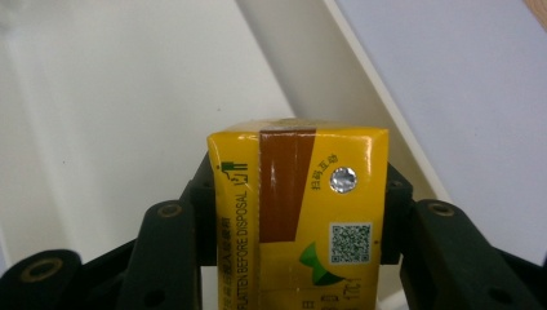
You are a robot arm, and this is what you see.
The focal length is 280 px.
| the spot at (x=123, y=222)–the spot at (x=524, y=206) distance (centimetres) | 27.2 |
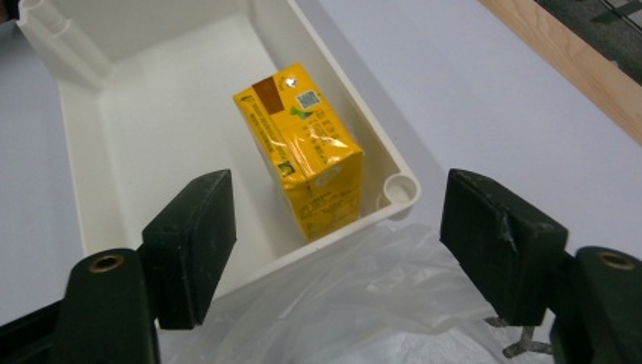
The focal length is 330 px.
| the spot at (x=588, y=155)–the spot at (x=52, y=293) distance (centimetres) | 41.9 |
